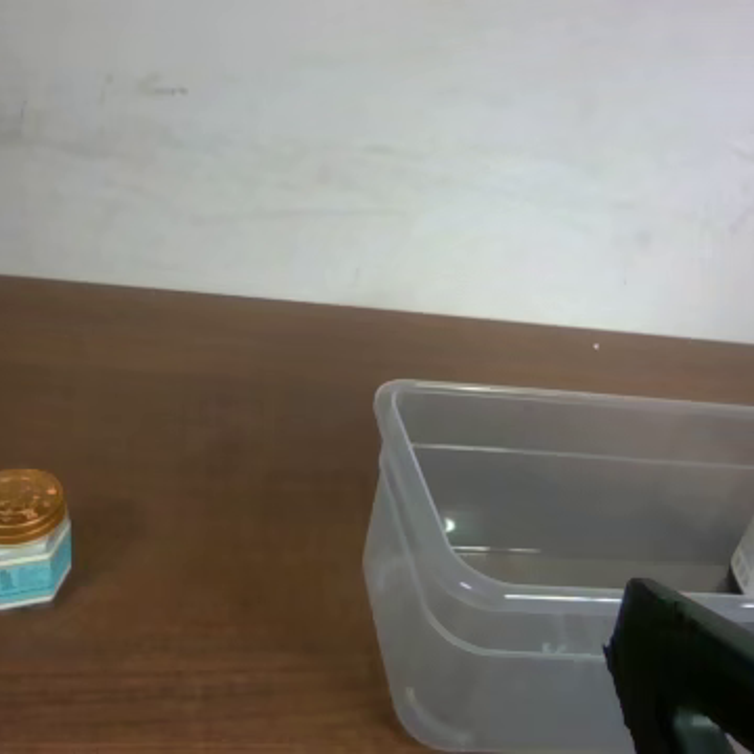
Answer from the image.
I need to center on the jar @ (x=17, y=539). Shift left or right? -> left
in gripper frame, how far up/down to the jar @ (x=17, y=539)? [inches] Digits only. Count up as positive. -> -4.2
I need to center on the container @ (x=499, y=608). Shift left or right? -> right
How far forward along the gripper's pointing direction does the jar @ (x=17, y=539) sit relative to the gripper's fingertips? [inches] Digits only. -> 5.8
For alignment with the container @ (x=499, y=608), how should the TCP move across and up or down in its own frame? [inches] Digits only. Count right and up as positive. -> 2.6, -3.4
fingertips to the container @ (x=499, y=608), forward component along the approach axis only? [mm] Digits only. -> 89
